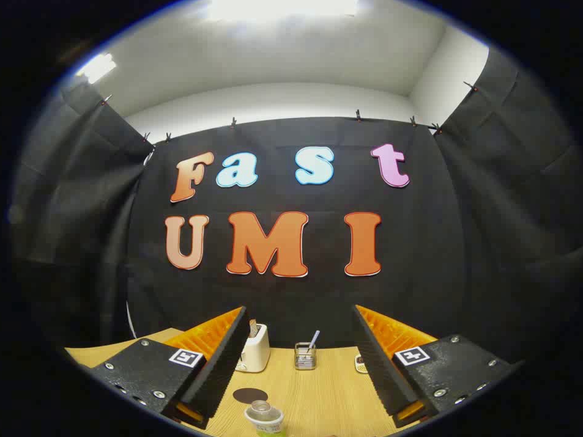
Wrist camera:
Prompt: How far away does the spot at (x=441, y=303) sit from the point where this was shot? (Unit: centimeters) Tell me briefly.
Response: The distance between the lens and the spot at (x=441, y=303) is 61.5 cm.

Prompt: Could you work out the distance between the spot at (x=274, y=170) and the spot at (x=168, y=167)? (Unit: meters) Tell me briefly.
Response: Taking depth into account, the spot at (x=274, y=170) and the spot at (x=168, y=167) are 0.766 m apart.

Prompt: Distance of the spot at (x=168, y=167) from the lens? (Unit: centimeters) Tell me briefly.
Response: The depth of the spot at (x=168, y=167) is 111.8 cm.

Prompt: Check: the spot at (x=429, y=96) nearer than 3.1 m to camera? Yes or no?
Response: Yes.

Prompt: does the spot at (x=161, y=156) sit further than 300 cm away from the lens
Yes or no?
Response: No.

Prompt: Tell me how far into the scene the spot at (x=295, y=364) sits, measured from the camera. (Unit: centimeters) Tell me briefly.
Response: Relative to the camera, the spot at (x=295, y=364) sits at a depth of 46.6 cm.

